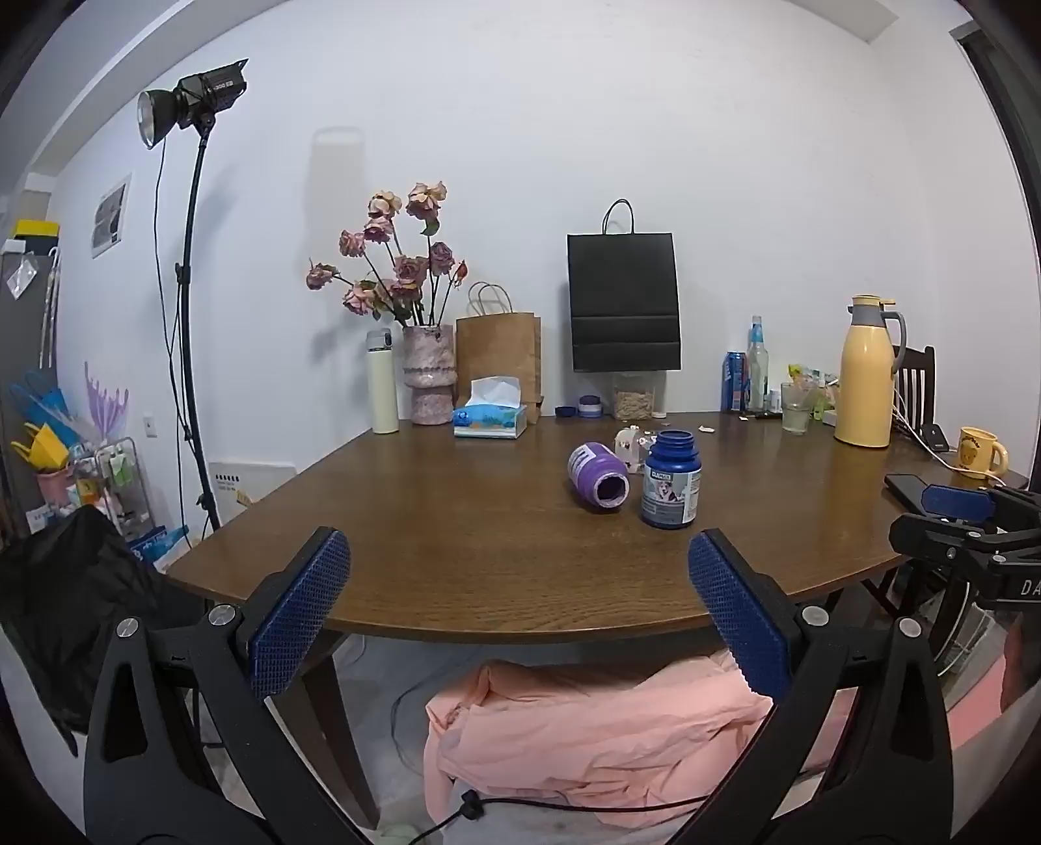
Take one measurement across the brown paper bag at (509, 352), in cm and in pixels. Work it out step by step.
True size ≈ 21.1 cm
Opposite edges: (456, 354), (540, 352)
Size in pixels = √((540 - 456)² + (354 - 352)²) = 84 px
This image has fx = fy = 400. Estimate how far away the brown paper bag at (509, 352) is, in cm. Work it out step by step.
Depth = focal length · true size / size in pixels = 400 · 21.1 / 84 = 100.5 cm
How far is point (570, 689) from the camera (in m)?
0.339
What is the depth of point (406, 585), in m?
0.317
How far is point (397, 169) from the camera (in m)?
0.932
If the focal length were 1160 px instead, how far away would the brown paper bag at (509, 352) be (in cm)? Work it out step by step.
Depth = focal length · true size / size in pixels = 1160 · 21.1 / 84 = 291.4 cm
